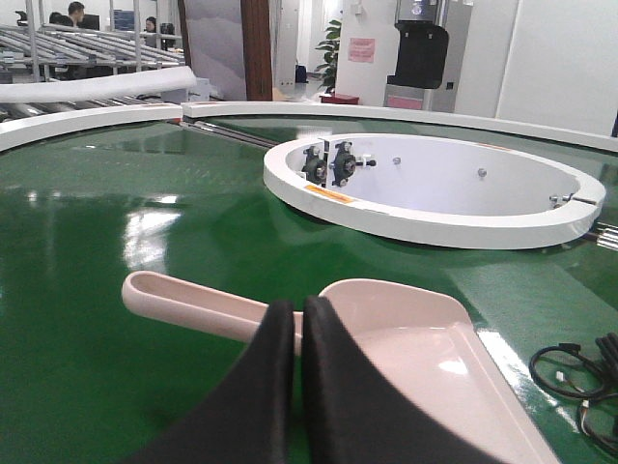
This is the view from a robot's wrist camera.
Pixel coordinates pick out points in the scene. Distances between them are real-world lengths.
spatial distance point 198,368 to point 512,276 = 14.9 inches
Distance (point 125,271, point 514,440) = 15.2 inches
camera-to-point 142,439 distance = 12.0 inches
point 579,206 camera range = 27.8 inches
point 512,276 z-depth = 21.8 inches
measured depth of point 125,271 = 20.0 inches
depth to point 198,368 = 14.6 inches
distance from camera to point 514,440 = 12.6 inches
